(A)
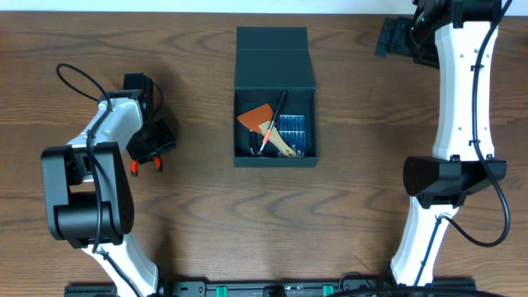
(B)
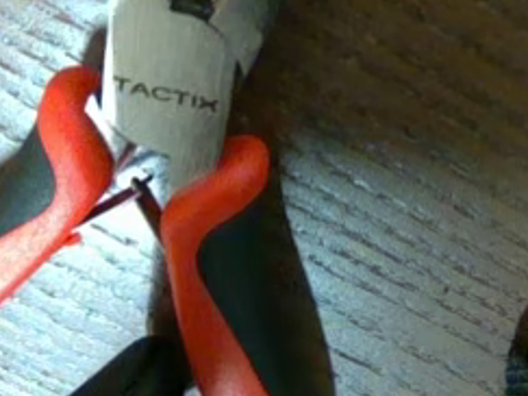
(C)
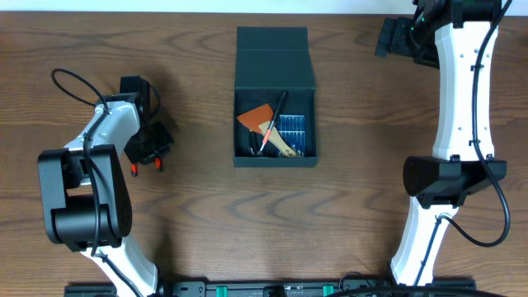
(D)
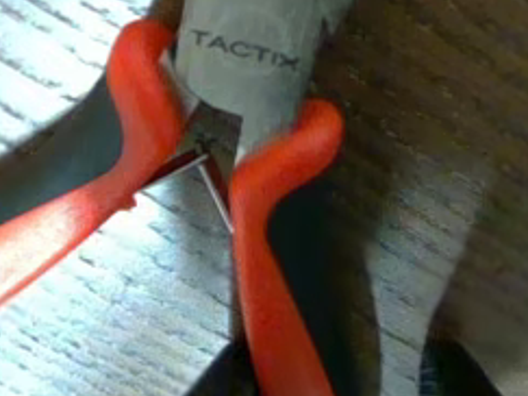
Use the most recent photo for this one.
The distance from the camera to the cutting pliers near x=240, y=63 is 0.067m.
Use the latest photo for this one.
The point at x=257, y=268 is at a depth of 0.076m.
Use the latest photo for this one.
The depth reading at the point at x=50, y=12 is 0.077m.
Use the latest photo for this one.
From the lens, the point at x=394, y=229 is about 0.086m away.
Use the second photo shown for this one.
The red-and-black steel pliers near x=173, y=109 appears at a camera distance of 0.072m.
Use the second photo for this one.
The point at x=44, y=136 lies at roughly 0.076m from the camera.
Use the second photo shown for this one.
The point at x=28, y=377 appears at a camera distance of 0.109m.
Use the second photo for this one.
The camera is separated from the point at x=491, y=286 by 0.088m.
